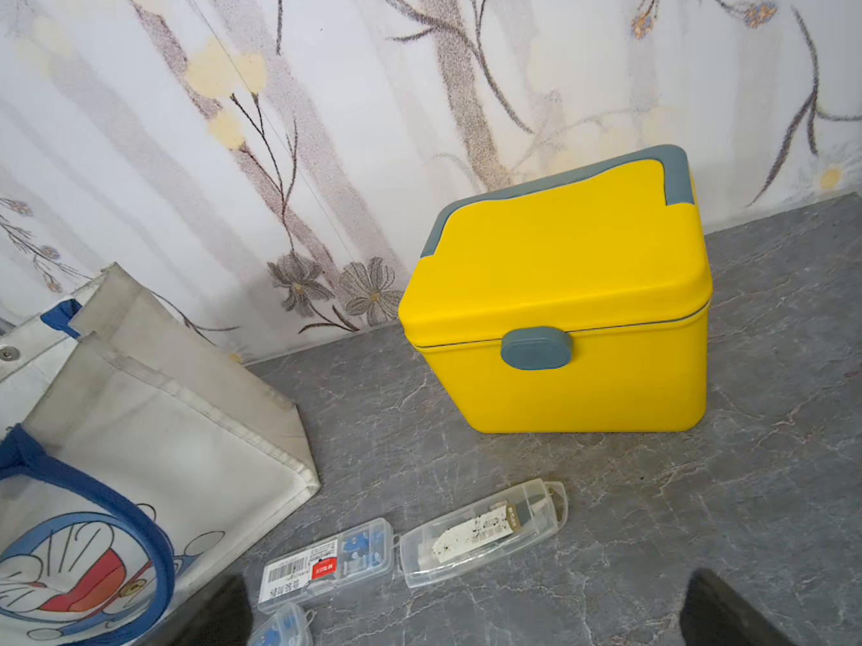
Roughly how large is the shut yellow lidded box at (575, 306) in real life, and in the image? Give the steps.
Real size ≈ 20.1 cm
Edges: (407, 339), (712, 280)
Apparent size = sqrt((712 - 407)^2 + (339 - 280)^2) = 311 px
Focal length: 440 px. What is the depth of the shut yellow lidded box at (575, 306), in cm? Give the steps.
Depth = focal length * real size / apparent size = 440 * 20.1 / 311 = 28.4 cm
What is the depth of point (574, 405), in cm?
34.1
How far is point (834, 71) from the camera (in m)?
0.38
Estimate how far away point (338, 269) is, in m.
0.58
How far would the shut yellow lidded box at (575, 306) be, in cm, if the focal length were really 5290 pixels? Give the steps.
Depth = focal length * real size / apparent size = 5290 * 20.1 / 311 = 341.9 cm
